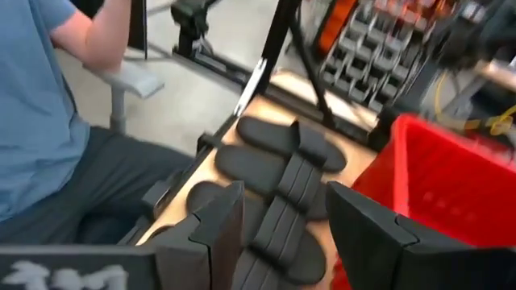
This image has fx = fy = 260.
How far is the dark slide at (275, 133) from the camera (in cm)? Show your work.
Physical span ≈ 26.5 cm
Opposite edges: (239, 120), (344, 158)
Span in pixels = √((344 − 239)² + (158 − 120)²) = 112 px
Depth = focal length × physical span / span in pixels = 260 × 26.5 / 112 = 61.5 cm
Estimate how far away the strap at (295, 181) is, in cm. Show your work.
Physical span ≈ 7.5 cm
Opposite edges: (283, 176), (317, 192)
Span in pixels = √((317 − 283)² + (192 − 176)²) = 38 px
Depth = focal length × physical span / span in pixels = 260 × 7.5 / 38 = 51.3 cm
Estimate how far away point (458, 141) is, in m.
0.468
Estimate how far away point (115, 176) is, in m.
0.509
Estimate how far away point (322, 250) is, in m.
0.442
